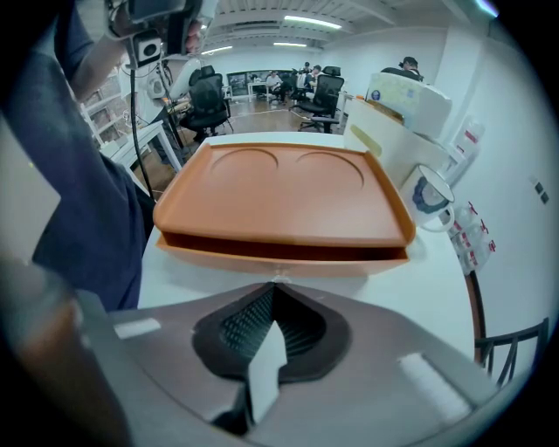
[request] Please estimate how far point (233, 231) lies from the orange box at (280, 192).
A: 3.1 cm B: 5.6 cm
[reply] B: 5.6 cm
[request] What is the range offset of point (270, 119) behind point (334, 169)?
A: 364.9 cm B: 109.3 cm C: 244.2 cm D: 163.4 cm
[reply] C: 244.2 cm
[request] how far apart point (267, 137) and point (270, 119)
A: 151.8 cm B: 305.6 cm C: 1239.0 cm D: 615.3 cm
[reply] B: 305.6 cm
[request] How far does the orange box at (280, 192) lie from the point of view of this shot?
A: 22.7 cm B: 12.3 cm
[reply] B: 12.3 cm
[request] What's the extra depth of point (176, 168) beyond point (233, 231)?
A: 16.2 cm B: 52.2 cm C: 93.5 cm D: 29.1 cm
[reply] C: 93.5 cm
